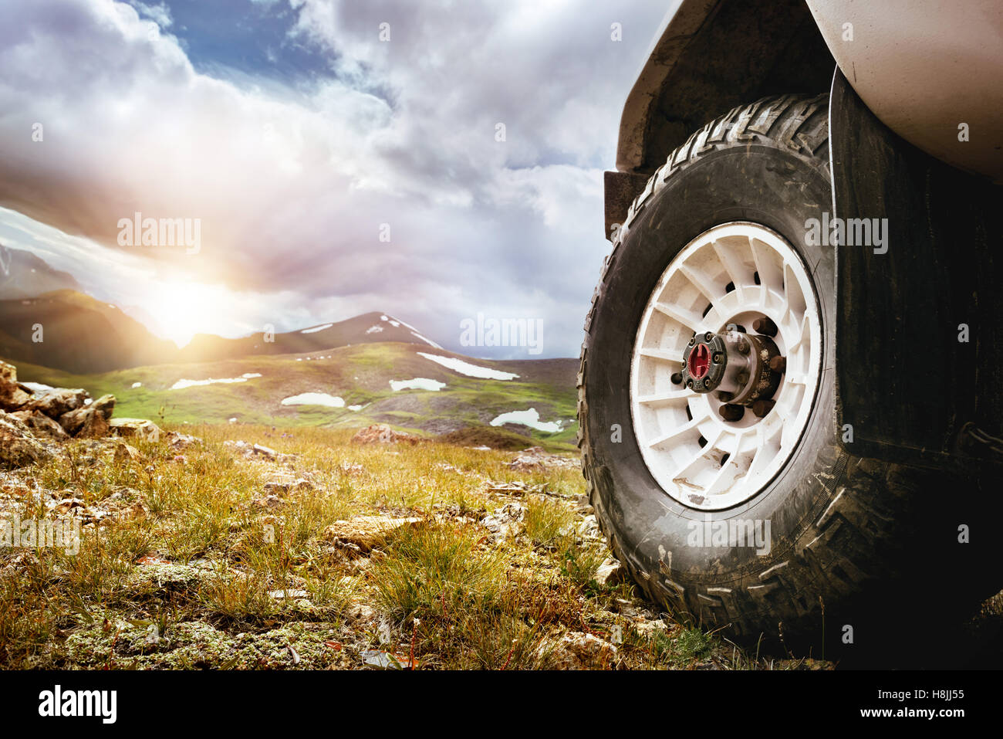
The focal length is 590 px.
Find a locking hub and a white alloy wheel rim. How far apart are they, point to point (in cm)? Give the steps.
Locking hub: at (733, 367), depth ~ 87.0 cm
White alloy wheel rim: at (692, 417), depth ~ 98.9 cm
Gap in the image plane ~ 8.7 cm
Depth gap = 98.9 - 87.0 = 11.9 cm
Straight-line distance = sqrt(gap in the image plane**2 + depth gap**2) = sqrt(8.7**2 + 11.9**2) = 14.7 cm
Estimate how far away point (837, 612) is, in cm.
66.6
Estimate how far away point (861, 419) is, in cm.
61.0
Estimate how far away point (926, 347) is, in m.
0.612
